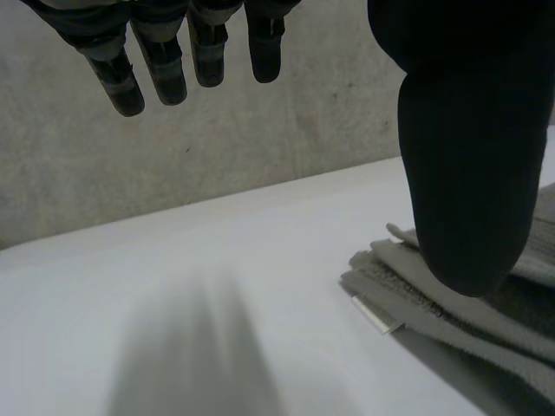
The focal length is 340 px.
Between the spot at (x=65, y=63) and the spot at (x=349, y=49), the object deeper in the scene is the spot at (x=349, y=49).
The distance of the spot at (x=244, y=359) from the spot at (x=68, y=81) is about 52.3 cm.
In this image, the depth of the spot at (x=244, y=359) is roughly 30.9 cm.
